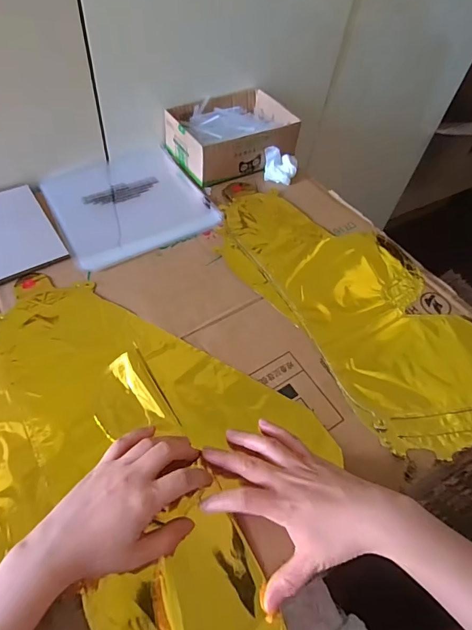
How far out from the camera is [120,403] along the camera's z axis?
39.6 cm

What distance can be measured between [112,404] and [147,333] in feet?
0.288

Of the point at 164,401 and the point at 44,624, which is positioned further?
the point at 164,401

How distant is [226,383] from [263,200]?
0.994 feet

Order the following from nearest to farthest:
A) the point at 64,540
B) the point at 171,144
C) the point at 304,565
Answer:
the point at 64,540 → the point at 304,565 → the point at 171,144

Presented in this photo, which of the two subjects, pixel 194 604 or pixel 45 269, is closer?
pixel 194 604

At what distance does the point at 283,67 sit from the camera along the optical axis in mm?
681

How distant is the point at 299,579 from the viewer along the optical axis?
1.071 feet

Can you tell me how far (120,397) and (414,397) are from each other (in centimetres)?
31.0

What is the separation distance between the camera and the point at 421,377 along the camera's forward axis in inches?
17.99

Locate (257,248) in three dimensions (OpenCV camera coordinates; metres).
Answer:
(0.029, -0.092, 0.538)

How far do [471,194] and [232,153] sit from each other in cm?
167.0

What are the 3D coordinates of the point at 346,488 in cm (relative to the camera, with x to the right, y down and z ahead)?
(8.9, 13.9, 33.9)

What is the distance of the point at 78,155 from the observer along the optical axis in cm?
61.8

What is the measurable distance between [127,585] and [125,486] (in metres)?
0.080

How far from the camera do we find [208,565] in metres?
0.340

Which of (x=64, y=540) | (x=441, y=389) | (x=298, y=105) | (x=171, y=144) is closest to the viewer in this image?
(x=64, y=540)

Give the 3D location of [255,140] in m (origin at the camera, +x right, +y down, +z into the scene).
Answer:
(0.030, -0.269, 0.594)

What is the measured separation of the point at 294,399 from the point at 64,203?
416 mm

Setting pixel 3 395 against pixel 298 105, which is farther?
pixel 298 105

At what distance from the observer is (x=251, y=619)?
0.321m

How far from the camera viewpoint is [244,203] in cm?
58.8

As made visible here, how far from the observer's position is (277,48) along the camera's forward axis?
2.138ft
